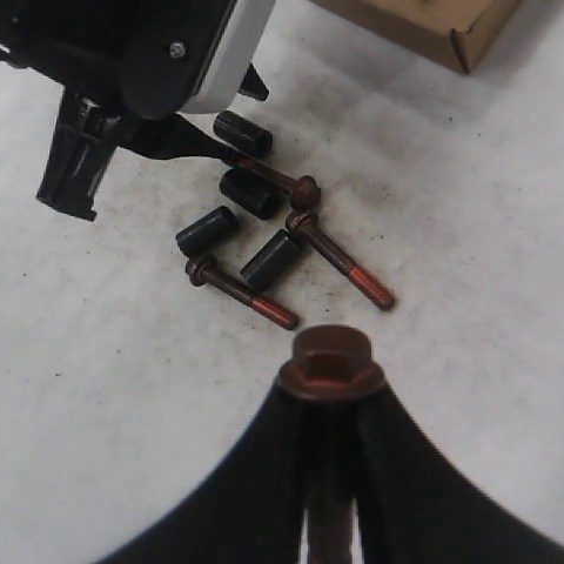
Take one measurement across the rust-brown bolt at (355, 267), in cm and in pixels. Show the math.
Actual size ≈ 7.1 cm
Endpoints: (293, 214), (393, 300)
Apparent size = √((393 - 293)² + (300 - 214)²) = 132 px
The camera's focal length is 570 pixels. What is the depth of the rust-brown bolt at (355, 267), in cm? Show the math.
Distance from the camera = focal length · actual size / apparent size = 570 · 7.1 / 132 = 30.7 cm
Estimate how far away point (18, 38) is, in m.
0.212
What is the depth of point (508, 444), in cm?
26.0
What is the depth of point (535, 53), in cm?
29.8
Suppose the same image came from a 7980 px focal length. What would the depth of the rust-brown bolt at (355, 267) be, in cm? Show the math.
Distance from the camera = focal length · actual size / apparent size = 7980 · 7.1 / 132 = 429.2 cm
